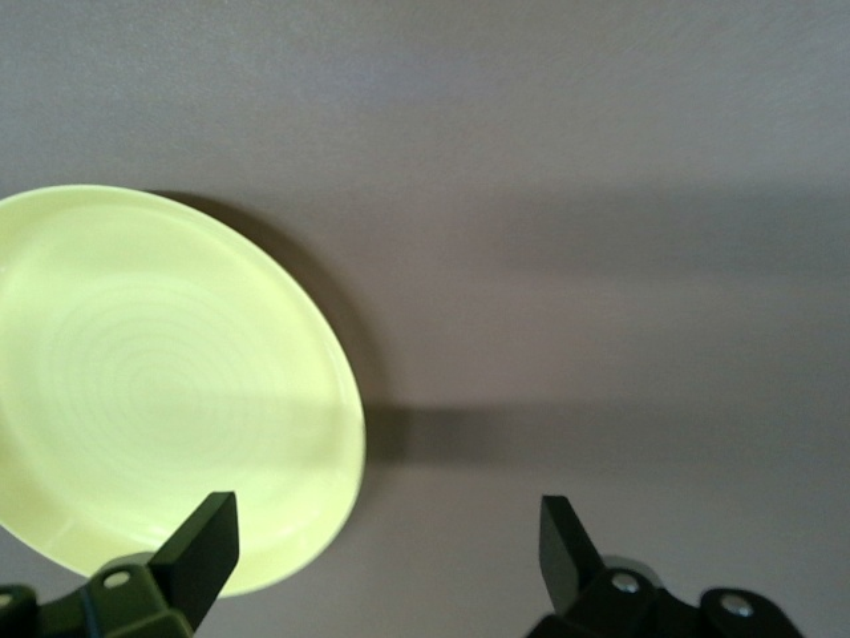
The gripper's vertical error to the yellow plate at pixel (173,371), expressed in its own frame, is 3 centimeters up.
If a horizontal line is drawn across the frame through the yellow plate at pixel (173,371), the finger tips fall below it.
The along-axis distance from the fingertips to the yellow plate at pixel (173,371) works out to 6 centimeters.
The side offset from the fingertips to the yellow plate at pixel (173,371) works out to 10 centimeters left.
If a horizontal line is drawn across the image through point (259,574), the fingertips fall above it.
